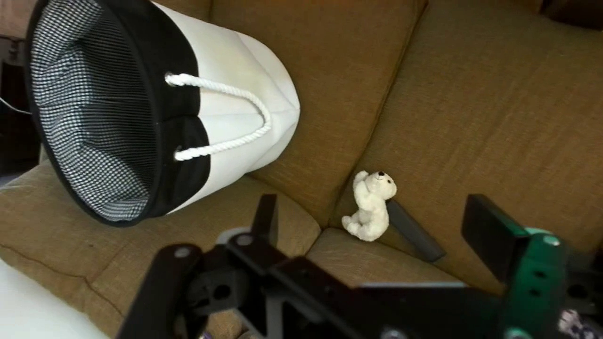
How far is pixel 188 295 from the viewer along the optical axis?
0.310ft

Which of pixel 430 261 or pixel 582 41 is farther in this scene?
pixel 430 261

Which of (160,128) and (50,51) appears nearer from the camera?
(160,128)

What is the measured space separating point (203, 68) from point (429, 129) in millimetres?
509

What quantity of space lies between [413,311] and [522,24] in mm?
805

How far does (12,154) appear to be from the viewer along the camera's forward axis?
117.4 centimetres

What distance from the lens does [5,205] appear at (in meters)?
0.769

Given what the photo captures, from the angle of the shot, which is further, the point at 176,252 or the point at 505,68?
the point at 505,68

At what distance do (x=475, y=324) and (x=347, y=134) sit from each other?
797 millimetres

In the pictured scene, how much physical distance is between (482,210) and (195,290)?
116 millimetres

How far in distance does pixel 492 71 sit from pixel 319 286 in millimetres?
786

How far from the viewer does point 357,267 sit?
2.607ft

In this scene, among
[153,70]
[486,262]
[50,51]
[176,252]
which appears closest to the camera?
[176,252]

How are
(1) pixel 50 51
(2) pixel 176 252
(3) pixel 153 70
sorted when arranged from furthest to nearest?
(1) pixel 50 51 → (3) pixel 153 70 → (2) pixel 176 252

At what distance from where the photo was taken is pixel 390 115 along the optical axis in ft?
2.728

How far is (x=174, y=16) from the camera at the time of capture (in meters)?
0.611

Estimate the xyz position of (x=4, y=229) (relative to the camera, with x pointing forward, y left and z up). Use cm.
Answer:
(75.1, 64.9, -12.7)

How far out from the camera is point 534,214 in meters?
0.733

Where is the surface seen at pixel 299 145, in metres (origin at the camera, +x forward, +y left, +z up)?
(0.914, 0.013, 0.067)

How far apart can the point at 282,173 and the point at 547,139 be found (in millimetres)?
607

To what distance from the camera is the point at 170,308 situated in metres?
0.085

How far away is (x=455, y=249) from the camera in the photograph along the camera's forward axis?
32.08 inches

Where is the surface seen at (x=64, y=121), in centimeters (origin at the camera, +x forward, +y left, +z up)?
(65.4, 45.2, 9.3)
